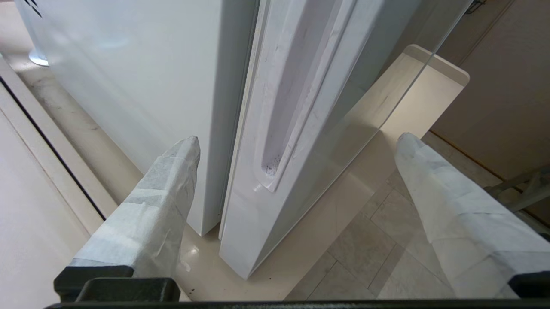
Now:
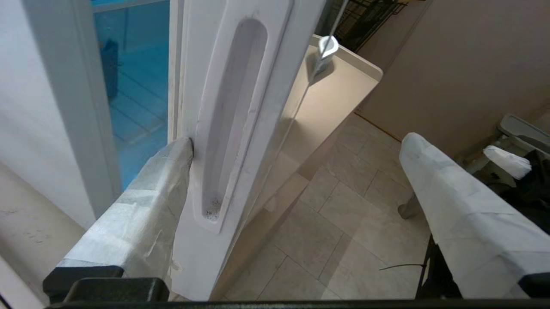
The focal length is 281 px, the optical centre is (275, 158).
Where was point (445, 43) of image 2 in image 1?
[527, 49]
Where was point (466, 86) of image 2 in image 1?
out of view
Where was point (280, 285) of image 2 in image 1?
[330, 289]
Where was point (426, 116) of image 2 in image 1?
[494, 128]
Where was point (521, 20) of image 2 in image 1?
out of view
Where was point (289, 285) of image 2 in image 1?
[339, 290]
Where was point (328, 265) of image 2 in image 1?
[379, 274]
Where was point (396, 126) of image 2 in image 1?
[458, 137]
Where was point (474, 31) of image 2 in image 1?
out of view
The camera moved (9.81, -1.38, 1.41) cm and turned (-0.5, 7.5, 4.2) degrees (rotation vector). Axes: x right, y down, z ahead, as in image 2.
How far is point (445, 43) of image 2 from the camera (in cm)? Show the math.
Same point in image 1: (527, 49)
Lens distortion: small
With the camera's turn undone = (527, 49) rotated by (0.5, -7.5, -4.2) degrees = (460, 42)
Disparity in x = 460 - 445 = 15 px
Pixels from centre = 460 - 275 = 185 px
Depth = (focal length * move right - pixels from centre * move ahead) / disparity = (281 * 9.81 - 185 * 1.41) / 15 = (2756.61 - 260.85) / 15 = 2495.76 / 15 = 166.4 cm
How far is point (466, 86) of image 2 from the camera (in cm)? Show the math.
Same point in image 1: out of view, so can't triangulate
Depth by eye: about 171.5 cm
